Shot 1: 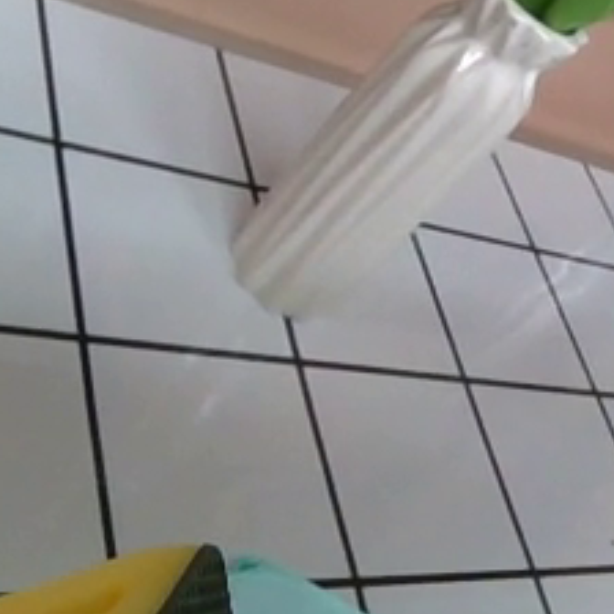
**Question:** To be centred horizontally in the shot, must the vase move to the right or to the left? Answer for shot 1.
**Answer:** Left

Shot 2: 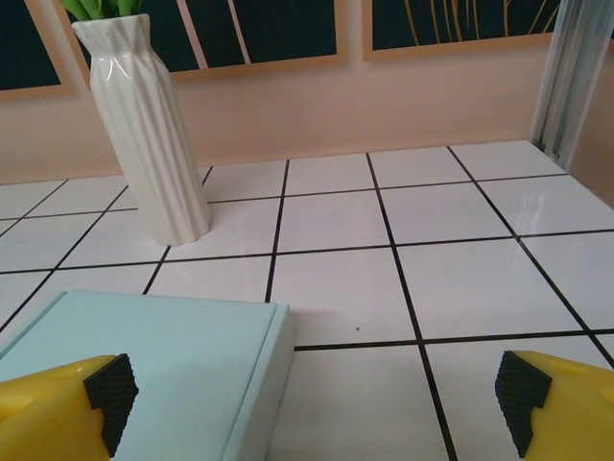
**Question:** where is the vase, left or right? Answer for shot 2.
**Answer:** Left

